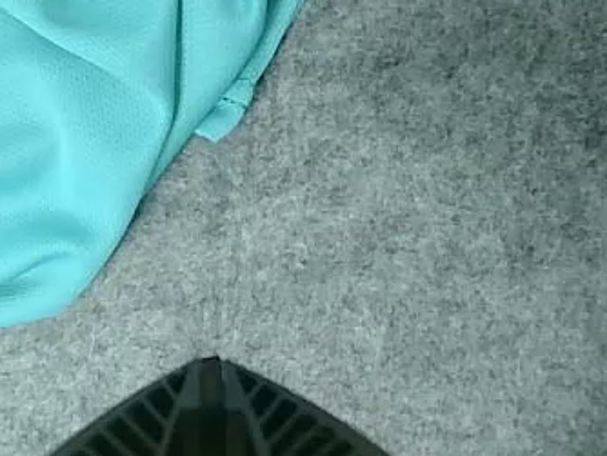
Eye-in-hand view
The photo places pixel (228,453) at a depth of 0.12 metres.
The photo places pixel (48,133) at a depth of 0.21 metres.
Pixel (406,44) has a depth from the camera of 0.21 metres.
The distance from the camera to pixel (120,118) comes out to 0.20 metres.
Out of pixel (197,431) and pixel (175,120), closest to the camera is pixel (197,431).
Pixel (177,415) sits 0.12 metres from the camera.
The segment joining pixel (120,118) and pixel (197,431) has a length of 0.10 metres.
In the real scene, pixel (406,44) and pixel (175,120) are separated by 0.06 metres, point to point.
